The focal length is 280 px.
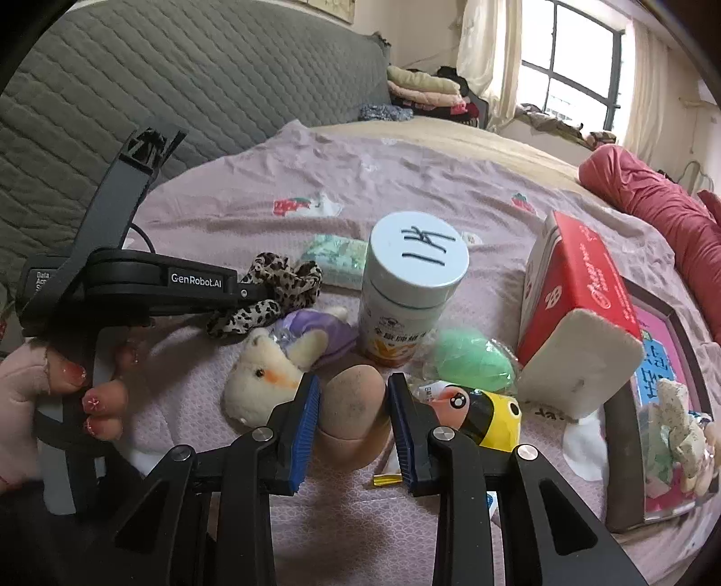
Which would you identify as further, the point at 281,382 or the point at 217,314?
the point at 217,314

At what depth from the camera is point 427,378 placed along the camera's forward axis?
0.16 m

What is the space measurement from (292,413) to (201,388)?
11.0 cm

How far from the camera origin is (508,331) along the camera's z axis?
0.21 meters

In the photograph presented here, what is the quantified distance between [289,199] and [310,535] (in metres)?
0.37

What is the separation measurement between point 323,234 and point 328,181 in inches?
8.40

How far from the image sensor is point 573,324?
0.389ft

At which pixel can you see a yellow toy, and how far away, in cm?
(482,415), 12.7 cm

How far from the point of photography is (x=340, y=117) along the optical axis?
1000mm

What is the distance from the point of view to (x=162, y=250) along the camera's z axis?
0.25m

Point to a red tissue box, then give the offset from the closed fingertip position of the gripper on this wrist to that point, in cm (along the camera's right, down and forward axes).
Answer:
[581,298], offset (12.8, -4.2, -0.9)

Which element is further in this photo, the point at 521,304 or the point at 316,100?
the point at 316,100

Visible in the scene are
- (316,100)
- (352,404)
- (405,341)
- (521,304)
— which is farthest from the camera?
(316,100)

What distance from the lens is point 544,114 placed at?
1763mm

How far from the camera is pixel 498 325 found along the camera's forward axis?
0.713ft

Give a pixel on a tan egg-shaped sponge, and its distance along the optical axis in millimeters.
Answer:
(356, 415), 104 millimeters

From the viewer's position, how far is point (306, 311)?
7.29 inches

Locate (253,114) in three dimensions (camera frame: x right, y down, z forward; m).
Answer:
(-0.284, -0.537, 0.596)

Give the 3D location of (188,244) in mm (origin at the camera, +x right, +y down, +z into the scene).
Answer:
(-188, -71, 265)

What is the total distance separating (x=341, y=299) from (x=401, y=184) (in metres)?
0.30

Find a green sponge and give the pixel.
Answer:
(473, 361)

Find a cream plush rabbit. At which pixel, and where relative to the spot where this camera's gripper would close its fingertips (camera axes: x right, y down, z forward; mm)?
(264, 383), offset (-48, 3, 6)

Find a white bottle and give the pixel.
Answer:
(410, 289)
